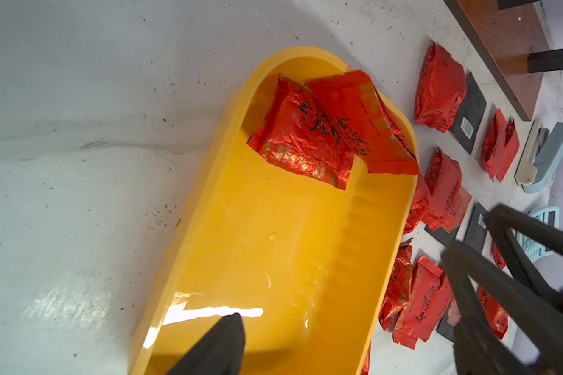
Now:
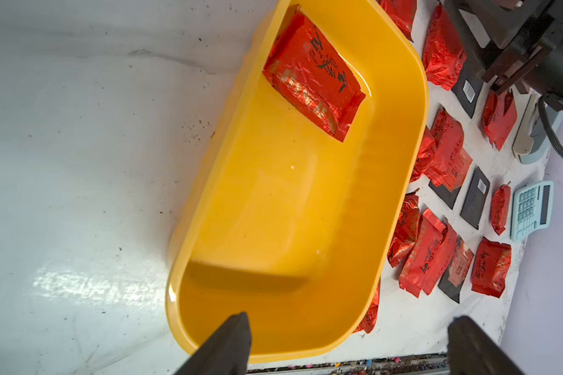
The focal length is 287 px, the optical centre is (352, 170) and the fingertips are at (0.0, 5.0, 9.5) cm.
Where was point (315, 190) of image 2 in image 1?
[299, 256]
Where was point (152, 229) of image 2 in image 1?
[111, 327]
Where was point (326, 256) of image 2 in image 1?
[311, 323]
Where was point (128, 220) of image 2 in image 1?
[84, 323]
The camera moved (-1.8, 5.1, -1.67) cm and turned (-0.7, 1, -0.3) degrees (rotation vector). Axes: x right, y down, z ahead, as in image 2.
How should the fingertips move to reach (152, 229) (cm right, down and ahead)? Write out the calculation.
In image 1: (111, 327)
Lens distortion: small
Without the rotation = (111, 327) rotated by (0.7, -1, 0.3) degrees = (103, 323)
Disparity in y = 323 - 229 = 94 px
Pixels from centre = 323 - 170 = 153 px
Depth = (focal length * move down - pixels from centre * move ahead) / disparity = (287 * 5.1 - 153 * (-1.67)) / 94 = (1463.7 - (-255.51)) / 94 = 1719.21 / 94 = 18.3 cm
Right of the camera: about -12.8 cm
Down from the camera: about 3.5 cm
From the fingertips = (right, down, depth) - fingertips = (-12.8, 3.5, 18.3) - (0.0, 5.0, 9.5) = (-12.8, -1.5, 8.8) cm
Would closing now pinch that exact spot? no
